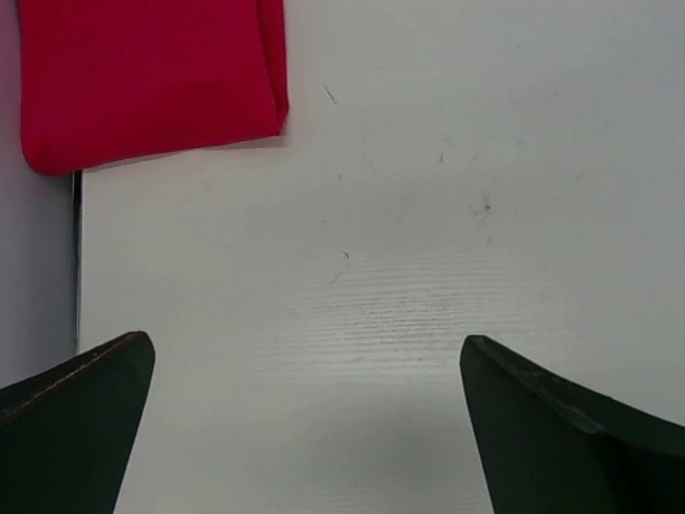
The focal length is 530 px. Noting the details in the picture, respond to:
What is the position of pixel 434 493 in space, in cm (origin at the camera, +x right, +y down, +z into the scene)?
(5.5, 14.1, 30.8)

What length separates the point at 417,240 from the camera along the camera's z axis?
343mm

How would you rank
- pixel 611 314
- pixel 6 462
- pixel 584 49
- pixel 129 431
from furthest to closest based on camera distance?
pixel 584 49 > pixel 611 314 > pixel 129 431 > pixel 6 462

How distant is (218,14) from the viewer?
35.1 cm

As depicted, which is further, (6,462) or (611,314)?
(611,314)

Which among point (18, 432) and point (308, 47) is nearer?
point (18, 432)

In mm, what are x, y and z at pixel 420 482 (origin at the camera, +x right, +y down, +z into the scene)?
(47, 135, 310)

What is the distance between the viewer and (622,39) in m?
0.351

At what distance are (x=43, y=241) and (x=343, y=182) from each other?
0.224 m

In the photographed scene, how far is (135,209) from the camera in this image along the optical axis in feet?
1.240

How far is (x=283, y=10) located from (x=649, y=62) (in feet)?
0.817

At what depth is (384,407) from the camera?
32.3 cm

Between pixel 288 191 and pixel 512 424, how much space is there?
27.4 cm

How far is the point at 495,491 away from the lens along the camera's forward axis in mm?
121

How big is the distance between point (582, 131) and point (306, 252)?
7.60 inches

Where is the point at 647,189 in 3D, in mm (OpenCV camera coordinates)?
(187, -41, 328)

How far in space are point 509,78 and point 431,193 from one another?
0.306ft

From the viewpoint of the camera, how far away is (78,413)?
0.339 ft

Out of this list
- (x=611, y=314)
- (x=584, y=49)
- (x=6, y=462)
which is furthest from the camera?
(x=584, y=49)

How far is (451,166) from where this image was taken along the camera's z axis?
0.350 meters

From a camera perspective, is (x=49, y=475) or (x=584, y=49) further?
(x=584, y=49)

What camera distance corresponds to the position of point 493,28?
1.202 feet

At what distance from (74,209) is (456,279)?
0.293 meters
